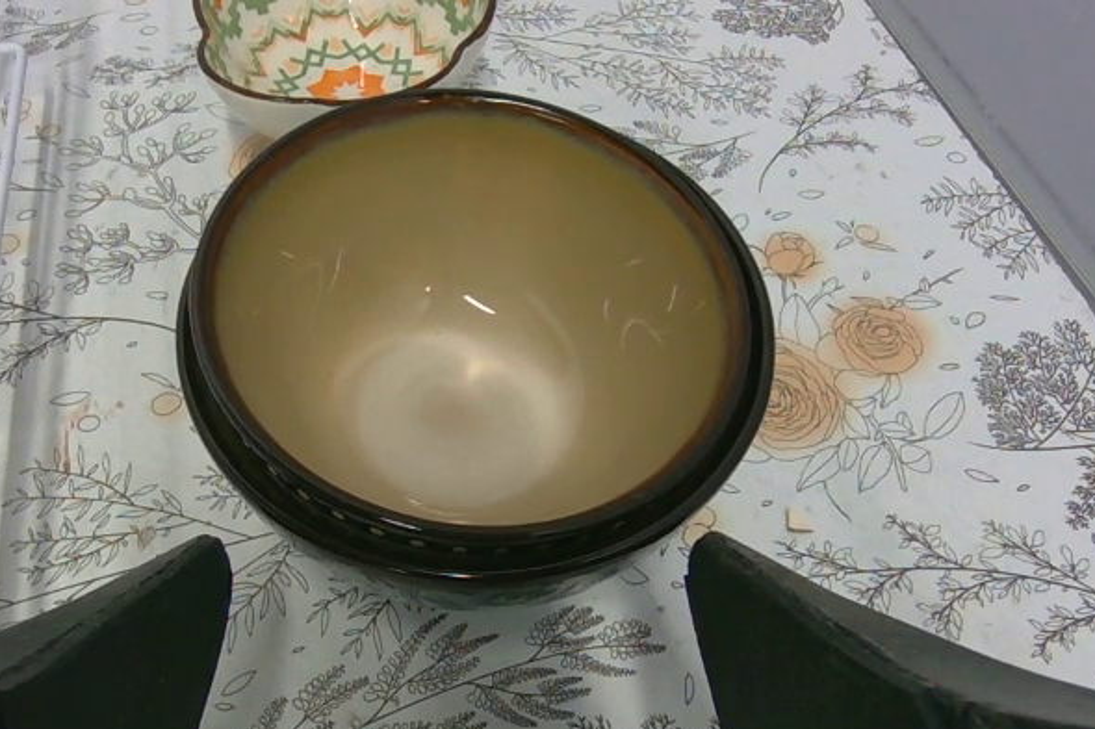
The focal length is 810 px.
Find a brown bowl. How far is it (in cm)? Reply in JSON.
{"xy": [477, 306], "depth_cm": 21.3}
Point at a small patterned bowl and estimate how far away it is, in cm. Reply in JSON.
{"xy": [297, 56], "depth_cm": 29.3}
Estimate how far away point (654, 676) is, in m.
0.197
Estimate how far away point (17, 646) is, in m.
0.092
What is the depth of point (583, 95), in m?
0.299
